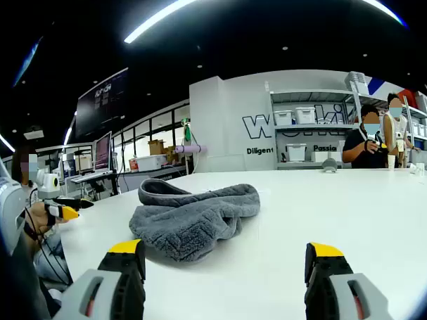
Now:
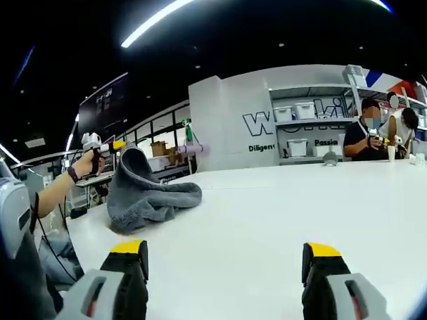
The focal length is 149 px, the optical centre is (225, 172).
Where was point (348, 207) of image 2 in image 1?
[351, 217]
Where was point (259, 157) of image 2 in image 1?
[257, 160]
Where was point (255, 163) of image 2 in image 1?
[252, 166]
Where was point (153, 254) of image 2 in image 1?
hidden
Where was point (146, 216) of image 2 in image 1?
moved
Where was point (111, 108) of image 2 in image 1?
[109, 103]
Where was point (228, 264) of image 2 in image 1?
[225, 278]
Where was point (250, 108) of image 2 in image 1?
[250, 111]
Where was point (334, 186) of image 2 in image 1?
[335, 194]
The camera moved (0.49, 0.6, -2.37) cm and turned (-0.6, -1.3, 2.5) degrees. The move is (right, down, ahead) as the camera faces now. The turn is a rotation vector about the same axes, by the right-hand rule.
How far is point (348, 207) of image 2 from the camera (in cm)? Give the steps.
Same point in image 1: (351, 217)
Lens distortion: too large to triangulate
Depth ≈ 25.6 cm
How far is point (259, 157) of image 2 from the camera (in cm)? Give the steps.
Same point in image 1: (257, 160)
Lens distortion: small
With the camera's turn undone = (257, 160) rotated by (0.6, 1.3, -2.5) degrees = (260, 157)
Disparity in x = 260 − 259 = 1 px, too small to triangulate
Depth ≈ 284.3 cm
